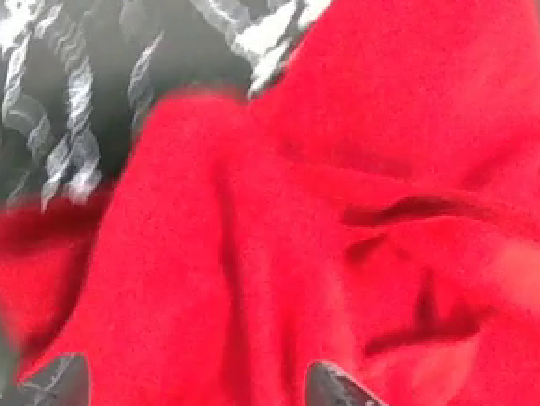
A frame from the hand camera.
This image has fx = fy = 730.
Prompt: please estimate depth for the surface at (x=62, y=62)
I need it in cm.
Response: roughly 30.4cm

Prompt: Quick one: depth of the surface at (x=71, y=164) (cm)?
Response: roughly 30.1cm

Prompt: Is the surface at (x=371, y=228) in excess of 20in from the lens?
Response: no

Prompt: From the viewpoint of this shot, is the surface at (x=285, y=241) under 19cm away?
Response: no

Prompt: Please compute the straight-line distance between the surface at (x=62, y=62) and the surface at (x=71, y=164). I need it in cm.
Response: roughly 4.3cm

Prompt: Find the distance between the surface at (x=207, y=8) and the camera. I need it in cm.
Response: roughly 32.9cm

